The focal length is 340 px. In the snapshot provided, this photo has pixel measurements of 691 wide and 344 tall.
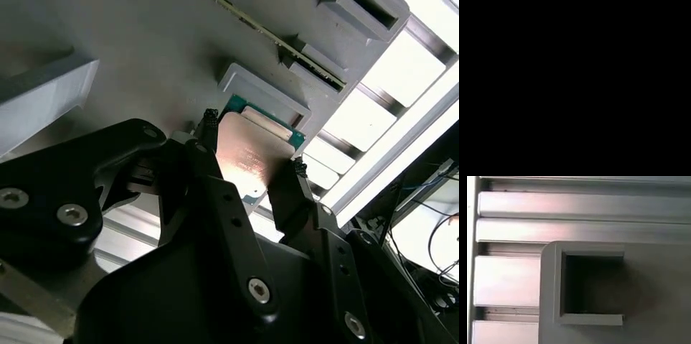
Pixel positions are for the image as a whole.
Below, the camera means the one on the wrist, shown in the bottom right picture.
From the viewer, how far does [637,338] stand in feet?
0.630

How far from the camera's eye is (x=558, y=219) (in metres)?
0.214

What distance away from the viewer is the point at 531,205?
215 millimetres

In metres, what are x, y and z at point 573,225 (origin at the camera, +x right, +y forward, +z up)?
(-0.003, 0.211, 0.021)

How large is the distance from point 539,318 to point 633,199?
92 millimetres

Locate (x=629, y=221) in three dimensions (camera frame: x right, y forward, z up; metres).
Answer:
(0.031, 0.209, 0.023)

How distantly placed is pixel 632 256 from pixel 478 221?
0.098 metres

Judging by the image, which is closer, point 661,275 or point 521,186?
point 661,275

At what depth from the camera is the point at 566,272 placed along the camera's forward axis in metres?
0.167

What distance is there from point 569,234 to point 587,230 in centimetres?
1.1

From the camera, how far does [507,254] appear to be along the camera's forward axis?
21.5 centimetres

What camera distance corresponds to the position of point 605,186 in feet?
0.703

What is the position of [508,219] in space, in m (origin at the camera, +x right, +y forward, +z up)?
(-0.043, 0.215, 0.025)

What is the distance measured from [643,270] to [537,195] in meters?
0.081

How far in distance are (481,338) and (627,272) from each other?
9.8 centimetres

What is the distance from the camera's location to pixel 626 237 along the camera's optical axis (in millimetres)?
208

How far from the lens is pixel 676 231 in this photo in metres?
0.206

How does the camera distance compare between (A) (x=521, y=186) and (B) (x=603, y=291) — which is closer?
(B) (x=603, y=291)

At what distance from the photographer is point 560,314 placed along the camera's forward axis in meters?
0.159
